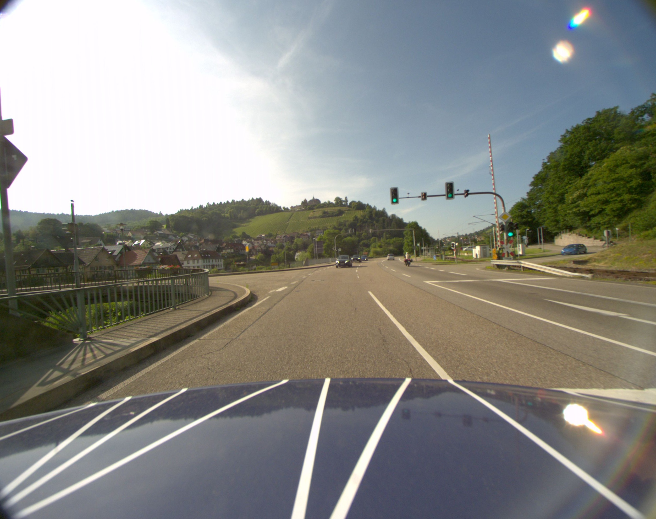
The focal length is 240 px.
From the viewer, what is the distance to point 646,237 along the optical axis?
74.9 ft

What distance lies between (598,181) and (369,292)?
64.6 m

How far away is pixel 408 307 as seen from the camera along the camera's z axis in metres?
8.25

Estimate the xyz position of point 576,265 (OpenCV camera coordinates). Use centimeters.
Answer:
(2398, 60, 2293)

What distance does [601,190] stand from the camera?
44.7 metres

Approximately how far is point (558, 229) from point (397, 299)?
89985 mm

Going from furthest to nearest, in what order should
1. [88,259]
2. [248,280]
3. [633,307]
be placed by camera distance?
[88,259], [248,280], [633,307]

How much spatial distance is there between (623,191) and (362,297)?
61.5 m

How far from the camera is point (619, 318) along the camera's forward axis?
6.22 meters

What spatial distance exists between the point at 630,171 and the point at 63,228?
77.2 meters

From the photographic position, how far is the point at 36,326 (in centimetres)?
368

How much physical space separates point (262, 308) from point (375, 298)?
4.81 metres

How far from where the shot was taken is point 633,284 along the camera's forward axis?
38.8ft

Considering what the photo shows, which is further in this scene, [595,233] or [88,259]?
[88,259]

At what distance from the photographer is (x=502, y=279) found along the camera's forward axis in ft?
51.4

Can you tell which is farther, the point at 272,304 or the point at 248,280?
the point at 248,280

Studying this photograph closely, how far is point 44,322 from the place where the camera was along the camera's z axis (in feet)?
12.4

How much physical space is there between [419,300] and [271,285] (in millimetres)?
8806

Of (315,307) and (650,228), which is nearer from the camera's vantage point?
(315,307)

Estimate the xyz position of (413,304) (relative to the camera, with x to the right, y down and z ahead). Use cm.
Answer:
(314, 166, 876)

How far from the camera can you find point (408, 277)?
19328mm

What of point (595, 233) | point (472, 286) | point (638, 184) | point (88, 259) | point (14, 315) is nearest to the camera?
point (14, 315)

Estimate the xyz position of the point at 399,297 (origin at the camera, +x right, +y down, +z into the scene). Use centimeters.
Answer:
(313, 164, 1041)
